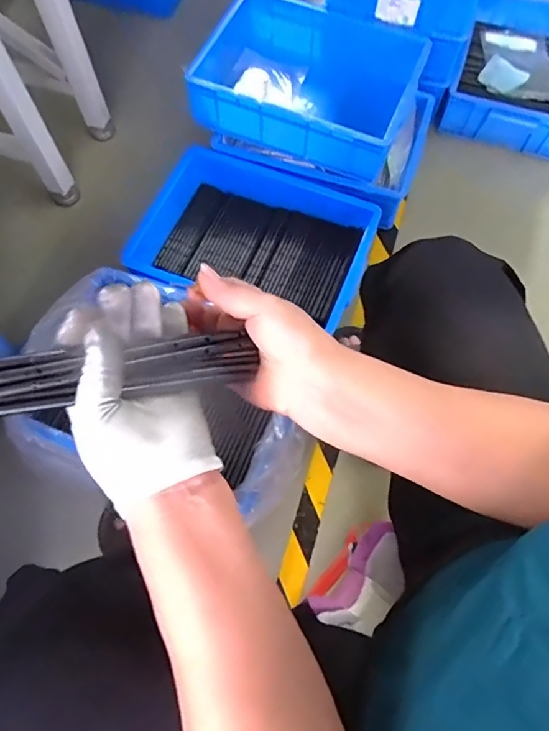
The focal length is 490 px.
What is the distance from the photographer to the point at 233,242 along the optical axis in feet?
3.256

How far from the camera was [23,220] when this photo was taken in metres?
1.019

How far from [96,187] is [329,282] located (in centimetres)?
65.7

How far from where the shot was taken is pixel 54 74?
39.06 inches

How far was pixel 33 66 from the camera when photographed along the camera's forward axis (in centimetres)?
97.0

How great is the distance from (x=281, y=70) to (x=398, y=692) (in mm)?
1132

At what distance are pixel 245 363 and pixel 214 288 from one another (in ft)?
0.194

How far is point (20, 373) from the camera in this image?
0.294 meters

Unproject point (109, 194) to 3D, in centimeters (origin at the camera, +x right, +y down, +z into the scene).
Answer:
(-41.2, -42.6, 121.5)

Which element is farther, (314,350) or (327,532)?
(327,532)

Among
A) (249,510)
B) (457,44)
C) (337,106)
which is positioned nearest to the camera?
(249,510)

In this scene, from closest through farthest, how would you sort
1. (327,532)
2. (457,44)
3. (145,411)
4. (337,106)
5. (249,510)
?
(145,411)
(249,510)
(327,532)
(457,44)
(337,106)

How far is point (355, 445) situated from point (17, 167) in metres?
1.038

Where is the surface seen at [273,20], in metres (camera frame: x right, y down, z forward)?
(-0.001, -0.755, 1.056)

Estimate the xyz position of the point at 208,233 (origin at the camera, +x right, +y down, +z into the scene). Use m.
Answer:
(-0.136, -0.272, 1.002)

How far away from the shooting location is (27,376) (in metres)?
0.295

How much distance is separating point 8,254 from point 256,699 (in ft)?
3.306

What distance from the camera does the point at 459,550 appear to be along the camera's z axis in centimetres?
42.1

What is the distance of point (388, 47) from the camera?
1006 millimetres

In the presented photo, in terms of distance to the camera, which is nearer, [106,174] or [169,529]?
[169,529]

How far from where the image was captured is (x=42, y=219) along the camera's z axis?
3.414 ft

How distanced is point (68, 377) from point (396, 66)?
102.8 centimetres

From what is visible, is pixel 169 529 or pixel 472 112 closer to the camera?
pixel 169 529
